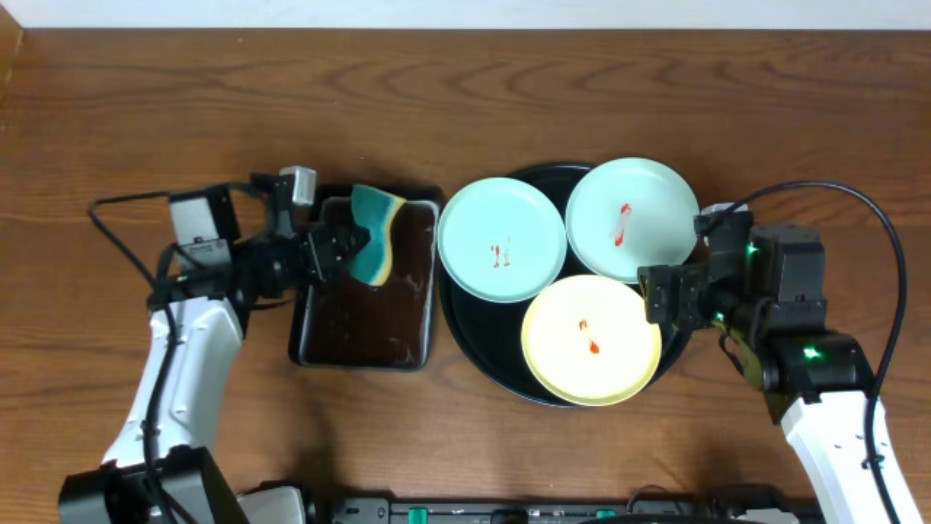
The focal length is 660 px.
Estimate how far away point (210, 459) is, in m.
0.435
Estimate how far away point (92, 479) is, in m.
0.422
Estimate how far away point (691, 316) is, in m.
0.701
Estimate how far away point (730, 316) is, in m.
0.650
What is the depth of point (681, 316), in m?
0.699
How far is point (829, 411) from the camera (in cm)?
50.5
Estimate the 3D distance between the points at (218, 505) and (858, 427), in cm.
46.1
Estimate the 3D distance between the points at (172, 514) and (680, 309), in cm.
50.6
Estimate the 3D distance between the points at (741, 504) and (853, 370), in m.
0.226
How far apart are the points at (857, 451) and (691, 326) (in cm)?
23.6
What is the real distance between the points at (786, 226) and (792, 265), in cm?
6.6
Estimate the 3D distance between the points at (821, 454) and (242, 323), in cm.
49.3
